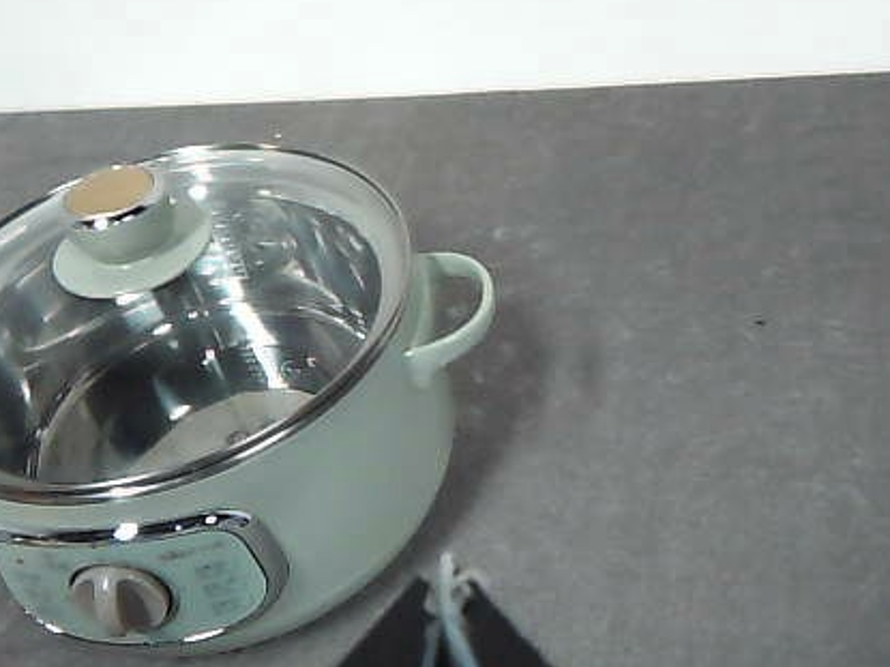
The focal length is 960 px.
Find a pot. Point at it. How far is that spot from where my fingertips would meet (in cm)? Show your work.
Where the fingertips would meet: pixel (451, 597), depth ≈ 13.4 cm
Pot: pixel (179, 490), depth ≈ 36.5 cm
Forward = object depth − fingertip depth = 36.5 − 13.4 = 23.1 cm
Right of the fingertips ≈ -10.3 cm
Down from the fingertips ≈ 0.4 cm
Straight-line distance = √(forward² + right² + down²) = √(23.1² + (-10.3)² + 0.4²) = 25.3 cm
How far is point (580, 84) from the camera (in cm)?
77.7
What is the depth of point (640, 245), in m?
0.628
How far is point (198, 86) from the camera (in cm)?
83.7
